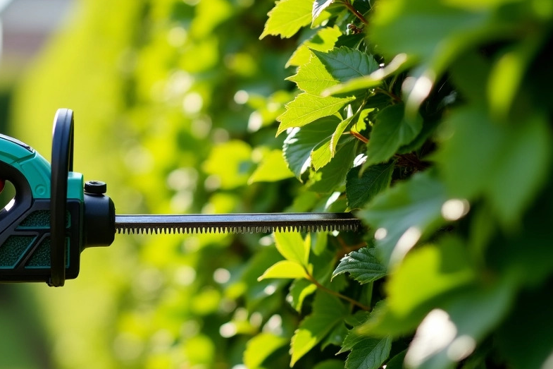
How far into the scene is the serrated blade teeth, counting from the camera?
[A] 15.6 inches
[B] 63.7 inches
[C] 31.6 inches
[D] 128.5 inches
C
Report the depth value at the hedge trimmer.
[A] 32.4 inches
[B] 15.2 inches
A
Kindly provide the distance between the spot at pixel (431,288) and the serrated blade teeth at (236,224).
[A] 5.3 inches
[B] 21.8 inches
[C] 10.7 inches
C
Distance from the spot at pixel (391,131) to the hedge trimmer at (38,216)?
[A] 11.4 inches
[B] 19.7 inches
A
How much farther off is the spot at pixel (13,156) than the spot at pixel (391,131)?
[A] 1.7 inches
[B] 6.5 inches
[C] 3.3 inches
B
depth of the spot at pixel (431,288)
[A] 21.6 inches
[B] 10.2 inches
A
How far are the spot at pixel (220,60) and the spot at pixel (13,156) from each other?
[A] 10.5 inches
[B] 15.9 inches
B
